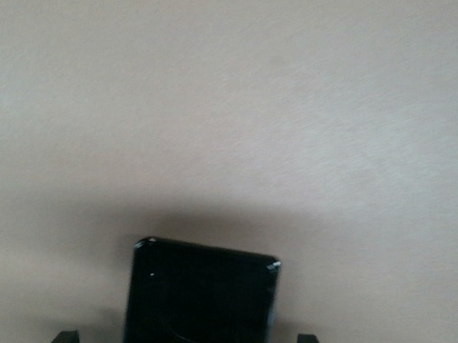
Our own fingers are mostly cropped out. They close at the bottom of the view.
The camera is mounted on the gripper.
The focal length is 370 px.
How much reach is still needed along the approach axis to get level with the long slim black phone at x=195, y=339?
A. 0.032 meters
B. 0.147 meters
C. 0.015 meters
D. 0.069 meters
C.
